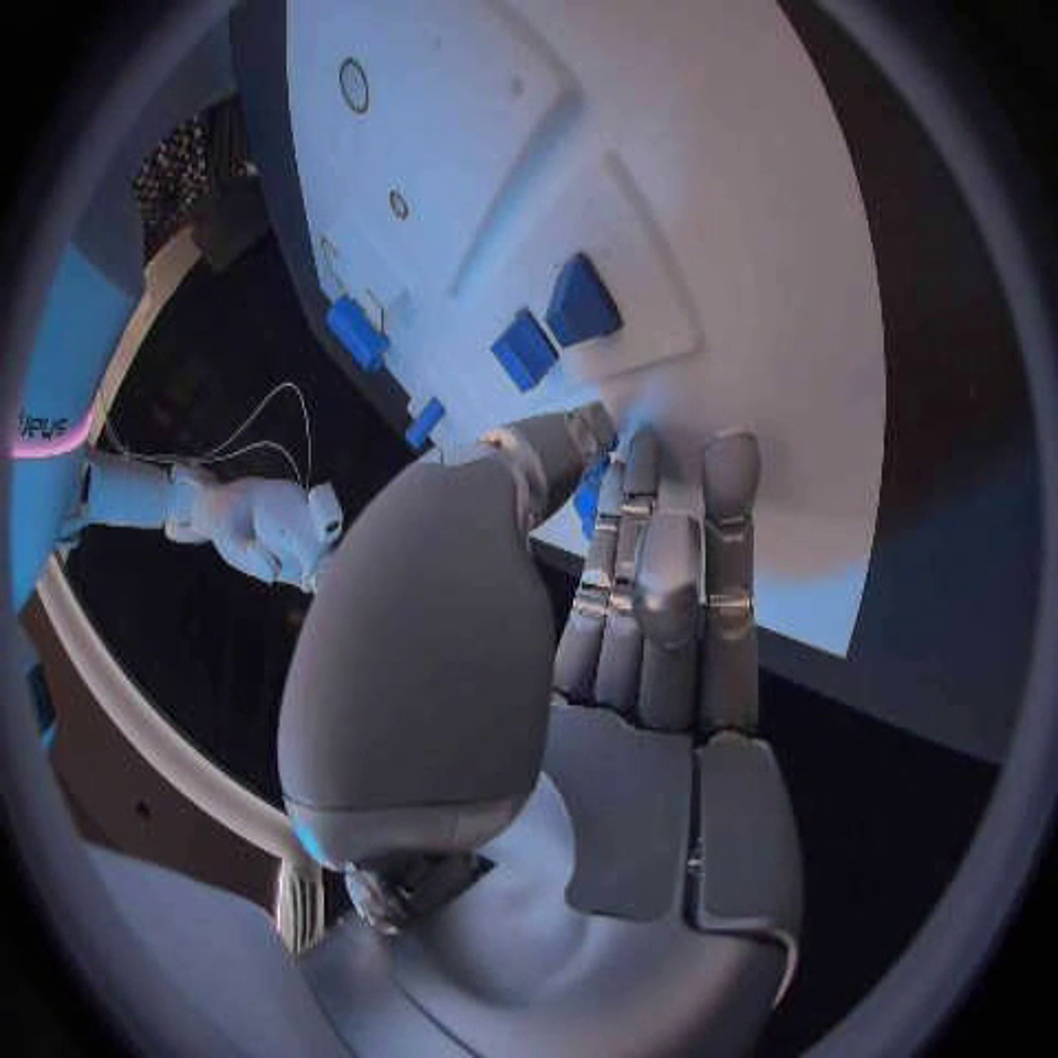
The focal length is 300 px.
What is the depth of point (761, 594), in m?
0.142
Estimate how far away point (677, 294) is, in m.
0.071
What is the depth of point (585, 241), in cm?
7.5
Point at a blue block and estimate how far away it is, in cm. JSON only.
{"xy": [523, 351], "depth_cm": 10.8}
